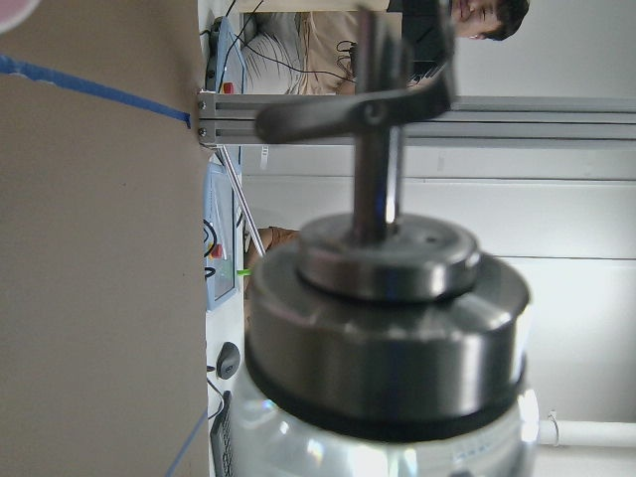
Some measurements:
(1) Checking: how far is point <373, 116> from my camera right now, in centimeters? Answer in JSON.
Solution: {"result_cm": 17.9}
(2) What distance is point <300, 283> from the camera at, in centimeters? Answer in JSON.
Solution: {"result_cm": 19.9}
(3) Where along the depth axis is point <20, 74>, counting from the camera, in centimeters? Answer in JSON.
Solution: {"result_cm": 26.9}
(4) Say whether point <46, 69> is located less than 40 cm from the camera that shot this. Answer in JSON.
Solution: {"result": true}
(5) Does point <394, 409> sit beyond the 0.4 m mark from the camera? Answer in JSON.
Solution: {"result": false}
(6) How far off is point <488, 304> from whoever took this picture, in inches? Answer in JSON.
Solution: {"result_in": 8.1}
